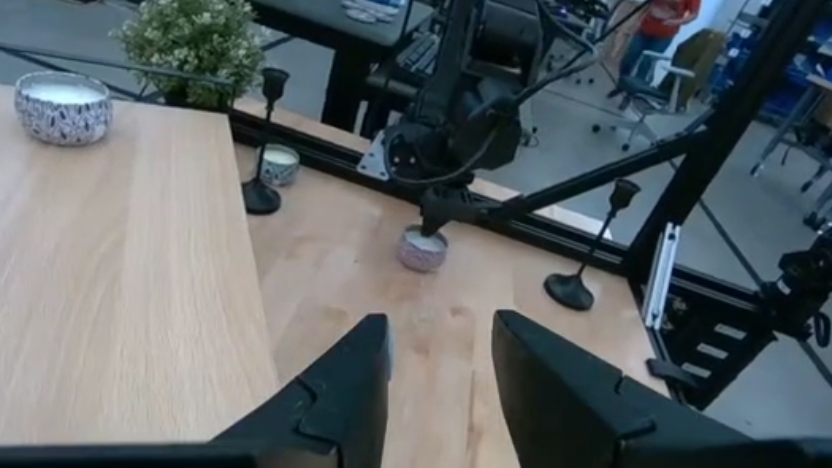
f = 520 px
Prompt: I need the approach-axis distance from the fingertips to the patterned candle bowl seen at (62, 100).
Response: approximately 27.4 cm

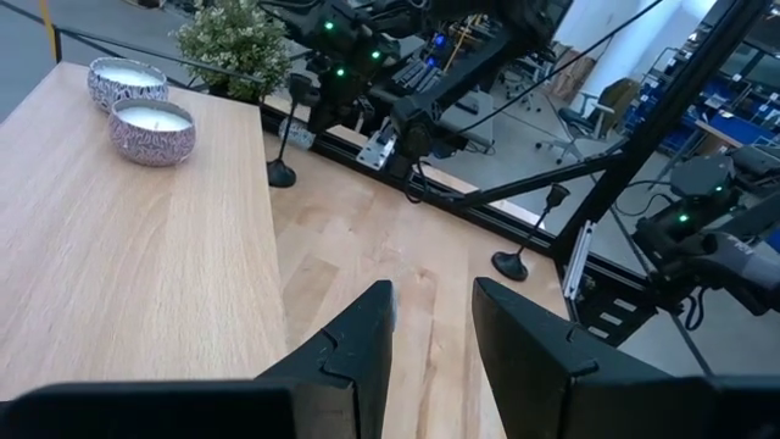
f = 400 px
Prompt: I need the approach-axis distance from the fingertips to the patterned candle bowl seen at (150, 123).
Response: approximately 23.3 cm

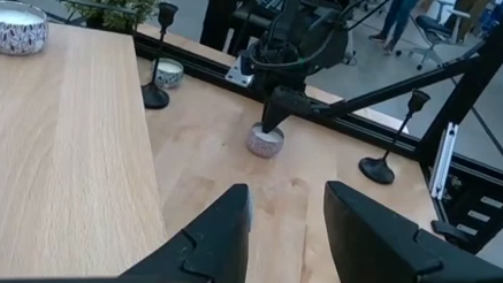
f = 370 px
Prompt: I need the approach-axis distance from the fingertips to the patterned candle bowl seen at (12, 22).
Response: approximately 27.5 cm

